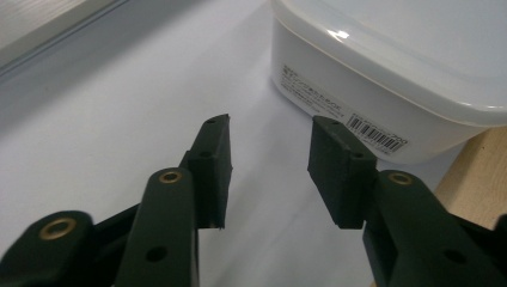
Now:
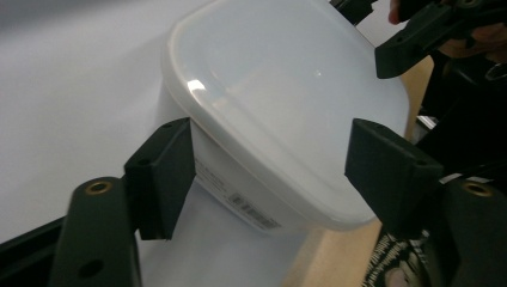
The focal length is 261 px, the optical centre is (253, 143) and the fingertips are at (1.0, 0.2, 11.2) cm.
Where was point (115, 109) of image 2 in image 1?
[241, 69]
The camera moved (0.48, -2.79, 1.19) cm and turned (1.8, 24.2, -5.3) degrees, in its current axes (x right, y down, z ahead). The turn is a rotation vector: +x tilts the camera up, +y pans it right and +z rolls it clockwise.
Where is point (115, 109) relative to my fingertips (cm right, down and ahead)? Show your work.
Same point in image 1: (241, 69)
Lens distortion: small
Without the rotation = (241, 69) rotated by (-1.8, -24.2, 5.3) degrees = (130, 64)
Disparity in y = 64 - 109 = -45 px
Pixels from centre = 64 - 143 = -79 px
Depth = (focal length × move down - pixels from centre × move ahead) / disparity = (261 × (-2.79) - (-79) × 1.19) / (-45) = (-728.19 - (-94.01)) / (-45) = -634.18 / (-45) = 14.1 cm
Right of the camera = (x - centre x) × depth / focal length = (115 - 253) × 14.1 / 261 = -7.5 cm
Down from the camera = (y - centre y) × depth / focal length = (109 - 143) × 14.1 / 261 = -1.8 cm
Offset = (right, down, depth) - fingertips = (-7.5, -1.8, 14.1) - (1.0, 0.2, 11.2) = (-8.5, -2.0, 2.9) cm
Between the fingers? no
